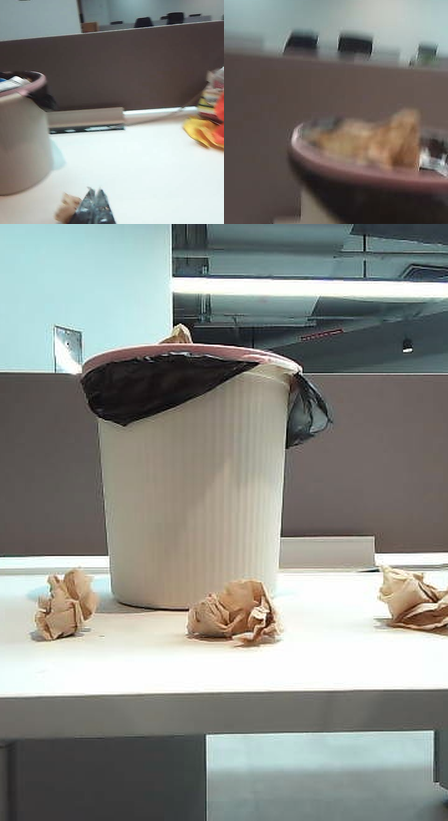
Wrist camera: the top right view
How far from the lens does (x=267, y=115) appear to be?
842mm

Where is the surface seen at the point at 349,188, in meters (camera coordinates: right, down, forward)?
(0.013, 0.072, 0.456)

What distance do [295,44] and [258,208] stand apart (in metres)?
2.46

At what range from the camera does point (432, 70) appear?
93.4 centimetres

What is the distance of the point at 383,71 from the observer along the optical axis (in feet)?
2.95

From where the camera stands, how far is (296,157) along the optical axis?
1.676 feet

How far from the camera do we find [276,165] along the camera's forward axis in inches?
34.12

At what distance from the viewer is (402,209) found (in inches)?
17.17

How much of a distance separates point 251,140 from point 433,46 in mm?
4337

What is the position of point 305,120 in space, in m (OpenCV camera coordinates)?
(-0.054, 0.014, 0.866)

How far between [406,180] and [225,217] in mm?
503

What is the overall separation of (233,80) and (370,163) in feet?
1.27

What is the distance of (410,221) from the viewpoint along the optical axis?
439 millimetres

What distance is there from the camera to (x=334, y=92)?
87.4cm

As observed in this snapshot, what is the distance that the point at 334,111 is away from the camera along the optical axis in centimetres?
88.1

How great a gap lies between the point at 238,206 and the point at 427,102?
0.40 m

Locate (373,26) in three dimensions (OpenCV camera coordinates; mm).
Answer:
(379, -858, 4817)

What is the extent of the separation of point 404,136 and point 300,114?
14.61 inches
